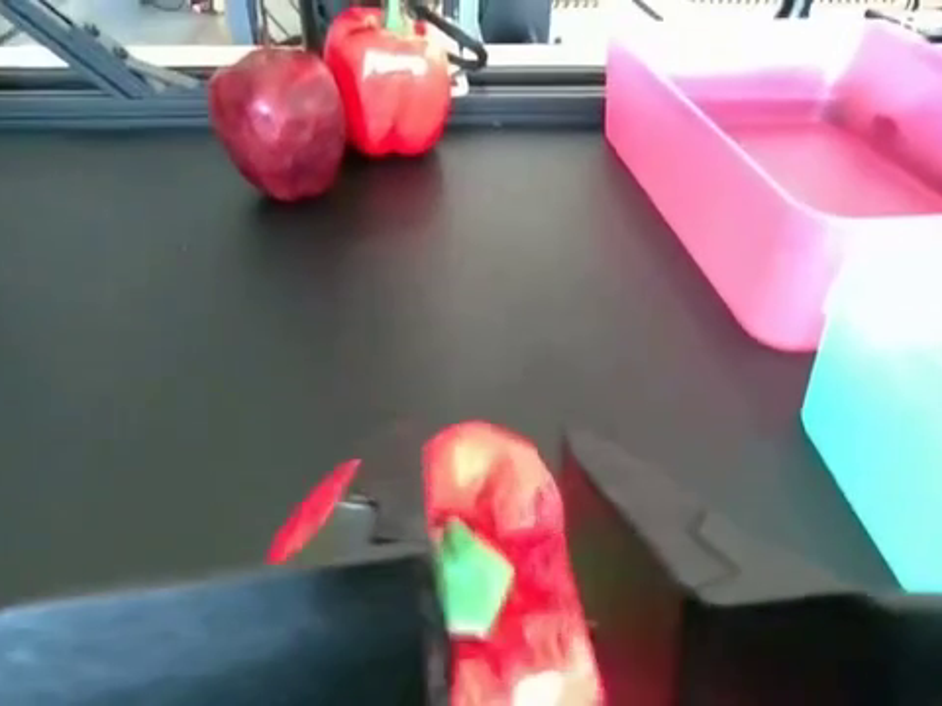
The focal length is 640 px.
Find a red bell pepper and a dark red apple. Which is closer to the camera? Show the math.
Red bell pepper: pixel (391, 71), depth: about 36.1 cm
Dark red apple: pixel (277, 120), depth: about 31.7 cm
Compare the depths: 31.7 < 36.1
Closer: dark red apple
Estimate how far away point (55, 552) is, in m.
0.191
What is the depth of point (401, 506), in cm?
7.5
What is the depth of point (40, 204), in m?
0.353
